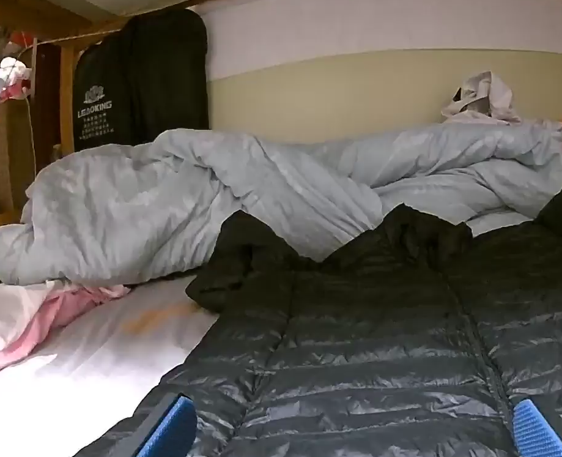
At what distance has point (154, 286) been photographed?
2.478ft

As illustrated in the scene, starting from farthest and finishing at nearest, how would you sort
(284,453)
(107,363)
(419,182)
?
(419,182), (107,363), (284,453)

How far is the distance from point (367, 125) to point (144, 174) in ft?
2.128

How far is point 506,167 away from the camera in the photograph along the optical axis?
695 millimetres

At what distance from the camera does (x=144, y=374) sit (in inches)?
13.64

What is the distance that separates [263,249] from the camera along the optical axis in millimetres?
546

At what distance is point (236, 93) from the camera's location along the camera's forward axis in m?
1.116

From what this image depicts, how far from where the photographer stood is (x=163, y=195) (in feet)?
2.422

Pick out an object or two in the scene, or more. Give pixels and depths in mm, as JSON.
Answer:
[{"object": "crumpled grey duvet", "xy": [232, 196], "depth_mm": 770}, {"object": "white bed sheet", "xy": [48, 367], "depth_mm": 393}]

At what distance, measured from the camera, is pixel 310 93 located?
1087 mm

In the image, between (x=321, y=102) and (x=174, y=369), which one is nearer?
(x=174, y=369)

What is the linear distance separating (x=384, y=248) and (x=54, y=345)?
1.798 ft

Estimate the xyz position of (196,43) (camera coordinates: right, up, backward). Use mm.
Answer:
(-280, 576, -1051)

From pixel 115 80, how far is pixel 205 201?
65.2 cm

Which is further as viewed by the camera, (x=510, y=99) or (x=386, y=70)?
(x=386, y=70)

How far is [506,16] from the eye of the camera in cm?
97.3

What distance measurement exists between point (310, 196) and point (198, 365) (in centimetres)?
43.5

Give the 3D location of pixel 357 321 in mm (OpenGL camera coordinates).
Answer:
(74, -90, -352)
